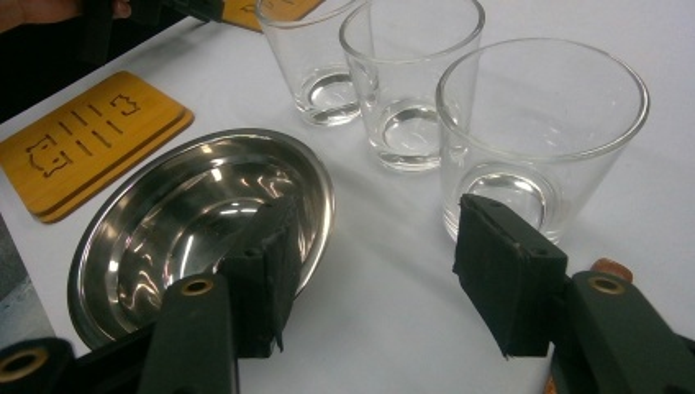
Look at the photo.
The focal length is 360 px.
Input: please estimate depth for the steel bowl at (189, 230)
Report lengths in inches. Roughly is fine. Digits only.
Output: 9
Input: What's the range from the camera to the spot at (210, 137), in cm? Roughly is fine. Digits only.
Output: 22
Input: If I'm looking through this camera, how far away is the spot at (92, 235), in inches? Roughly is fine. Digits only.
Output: 7
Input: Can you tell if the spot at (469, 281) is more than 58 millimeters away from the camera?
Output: yes
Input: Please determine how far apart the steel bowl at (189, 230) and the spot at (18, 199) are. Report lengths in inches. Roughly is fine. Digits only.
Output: 7
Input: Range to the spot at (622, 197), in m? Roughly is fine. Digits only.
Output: 0.19
